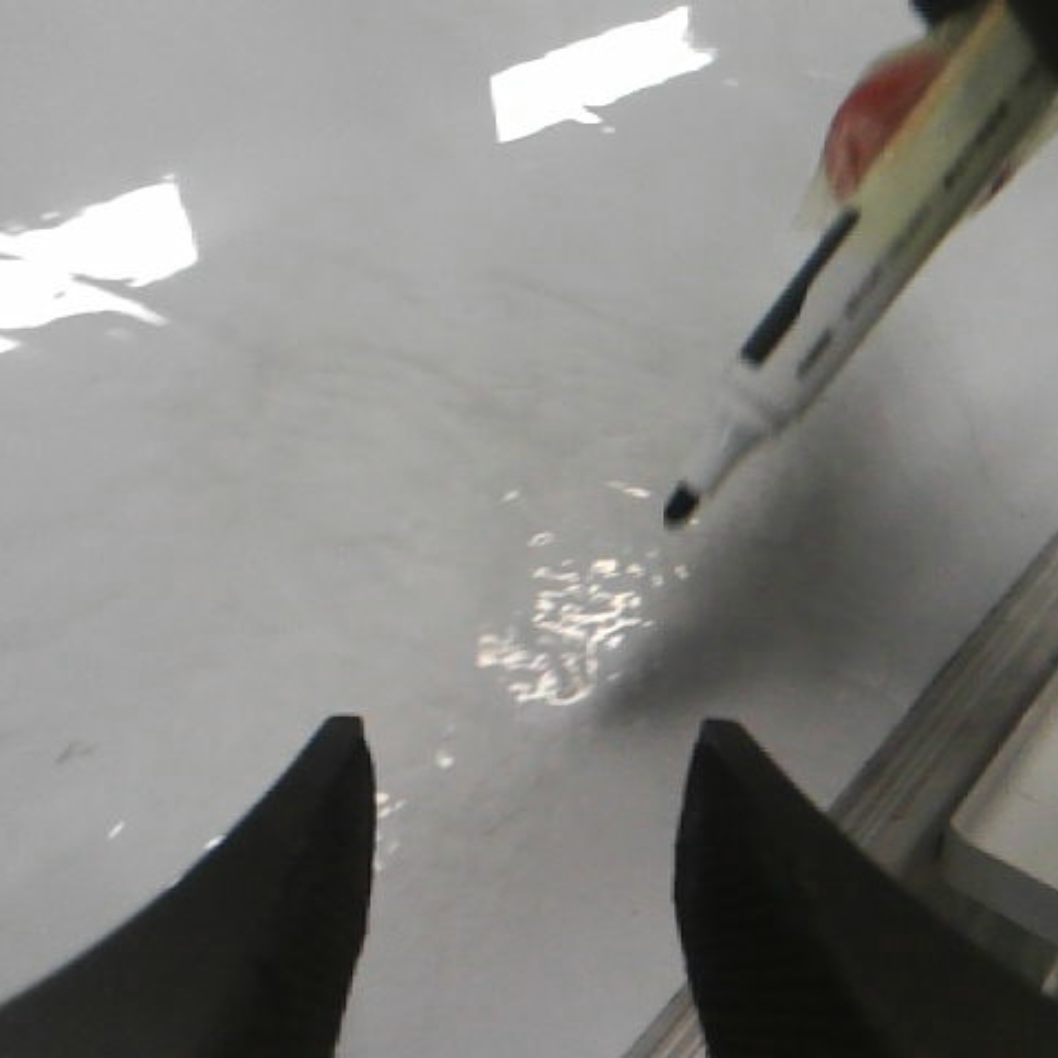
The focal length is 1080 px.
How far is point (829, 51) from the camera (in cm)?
36.3
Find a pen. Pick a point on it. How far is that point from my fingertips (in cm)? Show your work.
Where the fingertips would meet: at (524, 794), depth: about 11.6 cm
Pen: at (990, 100), depth: about 15.5 cm
Forward = object depth - fingertip depth = 15.5 - 11.6 = 3.9 cm
Right of the fingertips: about 6.6 cm
Down from the fingertips: about -8.7 cm
Straight-line distance = sqrt(forward^2 + right^2 + down^2) = sqrt(3.9^2 + 6.6^2 + (-8.7)^2) = 11.6 cm
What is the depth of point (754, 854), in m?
0.086
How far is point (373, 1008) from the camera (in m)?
0.178
